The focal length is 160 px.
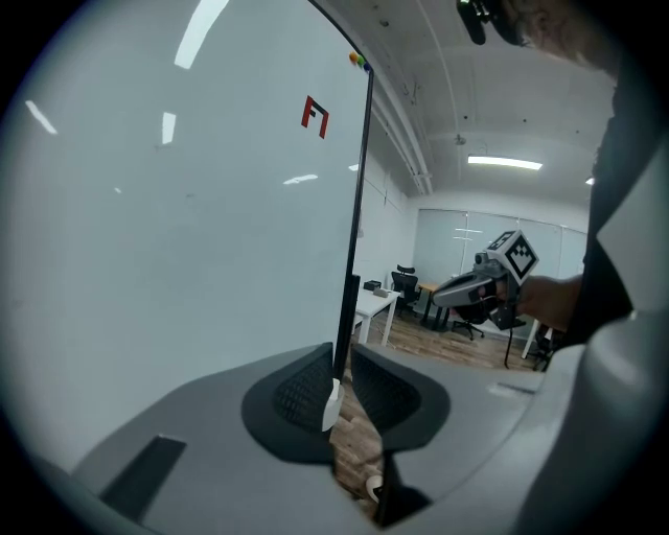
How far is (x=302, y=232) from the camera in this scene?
8.21 inches

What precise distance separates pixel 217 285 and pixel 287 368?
11.2 centimetres

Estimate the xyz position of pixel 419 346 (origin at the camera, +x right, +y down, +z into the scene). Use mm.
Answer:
(1197, 1139, 1961)

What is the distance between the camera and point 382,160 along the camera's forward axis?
2.239 metres

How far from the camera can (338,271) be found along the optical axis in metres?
0.292

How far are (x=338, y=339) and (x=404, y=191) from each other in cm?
363.6

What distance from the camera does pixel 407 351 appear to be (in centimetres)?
183.7

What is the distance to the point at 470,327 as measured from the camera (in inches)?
94.72

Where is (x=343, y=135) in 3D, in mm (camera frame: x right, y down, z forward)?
(14, -234, 233)

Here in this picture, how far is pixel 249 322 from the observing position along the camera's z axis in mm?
164

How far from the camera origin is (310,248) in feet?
0.741

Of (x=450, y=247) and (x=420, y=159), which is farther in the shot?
(x=450, y=247)

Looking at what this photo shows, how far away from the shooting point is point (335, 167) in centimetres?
23.4

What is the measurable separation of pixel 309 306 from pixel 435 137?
341.6 cm

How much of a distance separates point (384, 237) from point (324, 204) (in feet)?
8.376

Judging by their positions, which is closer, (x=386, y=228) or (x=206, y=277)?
(x=206, y=277)

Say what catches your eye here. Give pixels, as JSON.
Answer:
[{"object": "box", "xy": [330, 402]}]

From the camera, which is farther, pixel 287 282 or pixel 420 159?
pixel 420 159
